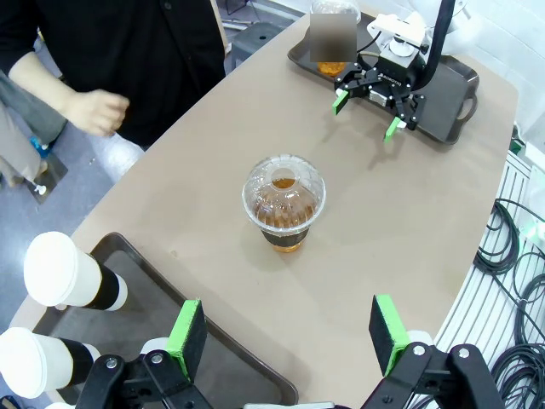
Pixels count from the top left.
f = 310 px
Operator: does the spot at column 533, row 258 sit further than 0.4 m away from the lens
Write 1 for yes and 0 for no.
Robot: 1
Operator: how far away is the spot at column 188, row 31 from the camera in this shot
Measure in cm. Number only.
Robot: 55.3
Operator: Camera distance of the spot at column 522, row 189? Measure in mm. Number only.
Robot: 619
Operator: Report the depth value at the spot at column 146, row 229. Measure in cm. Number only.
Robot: 48.6
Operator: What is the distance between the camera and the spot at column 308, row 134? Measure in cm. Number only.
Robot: 54.5
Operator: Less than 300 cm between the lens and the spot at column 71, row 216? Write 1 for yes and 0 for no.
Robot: 1
